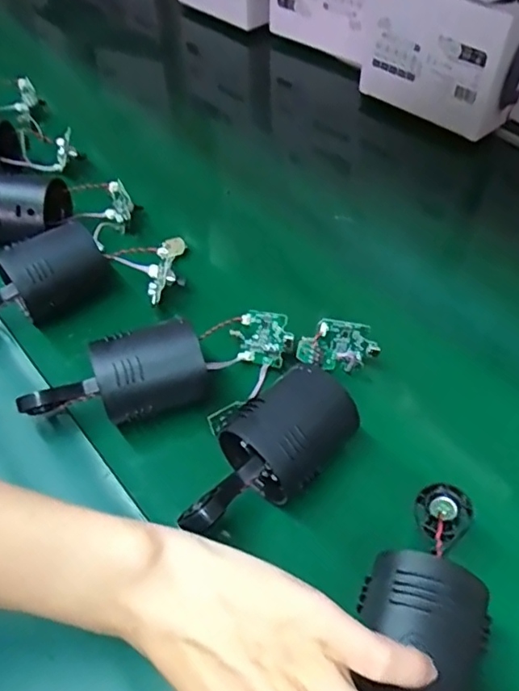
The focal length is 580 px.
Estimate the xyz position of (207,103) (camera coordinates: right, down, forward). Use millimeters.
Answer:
(-84, -387, 935)

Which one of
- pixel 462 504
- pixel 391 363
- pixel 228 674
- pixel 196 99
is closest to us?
pixel 228 674

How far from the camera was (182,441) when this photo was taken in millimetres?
412

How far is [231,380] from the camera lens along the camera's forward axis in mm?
402

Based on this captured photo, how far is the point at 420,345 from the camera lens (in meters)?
0.795

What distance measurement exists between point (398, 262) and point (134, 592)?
602mm

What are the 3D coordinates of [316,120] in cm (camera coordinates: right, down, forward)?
(8.1, -32.1, 83.7)

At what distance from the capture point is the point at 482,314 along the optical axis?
2.397ft

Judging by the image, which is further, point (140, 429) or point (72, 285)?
point (72, 285)

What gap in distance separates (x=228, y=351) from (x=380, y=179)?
1.270 ft

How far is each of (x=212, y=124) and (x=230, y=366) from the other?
71.4 centimetres

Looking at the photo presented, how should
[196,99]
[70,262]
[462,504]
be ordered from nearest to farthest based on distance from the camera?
1. [462,504]
2. [70,262]
3. [196,99]

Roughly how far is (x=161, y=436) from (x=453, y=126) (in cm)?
42.0

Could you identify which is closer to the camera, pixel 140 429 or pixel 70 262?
pixel 140 429

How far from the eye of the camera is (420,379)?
811 mm

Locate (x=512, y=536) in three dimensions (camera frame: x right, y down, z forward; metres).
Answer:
(0.337, 0.255, 0.777)

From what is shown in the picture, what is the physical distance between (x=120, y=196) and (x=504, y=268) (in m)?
0.449

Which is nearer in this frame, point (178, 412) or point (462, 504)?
point (462, 504)

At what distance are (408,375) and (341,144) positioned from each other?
347 millimetres

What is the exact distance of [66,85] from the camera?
3.709ft

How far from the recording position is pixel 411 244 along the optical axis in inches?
28.61

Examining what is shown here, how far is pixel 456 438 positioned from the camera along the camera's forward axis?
81.1 centimetres

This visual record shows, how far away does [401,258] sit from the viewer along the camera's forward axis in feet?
2.441
